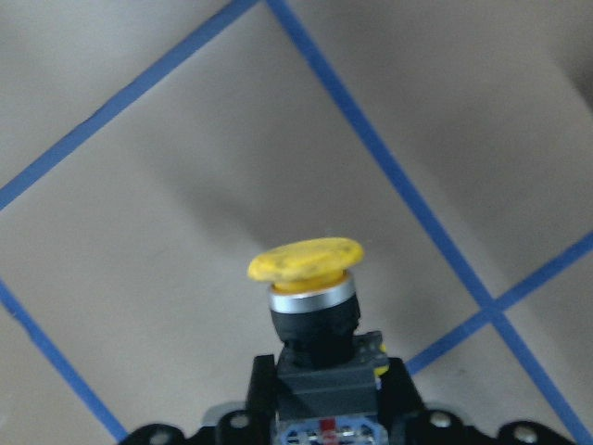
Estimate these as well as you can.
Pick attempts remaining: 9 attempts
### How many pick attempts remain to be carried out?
9 attempts

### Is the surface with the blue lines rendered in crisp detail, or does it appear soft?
The surface with the blue lines appears somewhat soft and lacks crisp detail.

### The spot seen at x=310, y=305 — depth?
13.9 cm

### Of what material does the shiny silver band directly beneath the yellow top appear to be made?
The shiny silver band appears to be made of metal.

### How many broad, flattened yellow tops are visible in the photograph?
There is one broad, flattened yellow top.

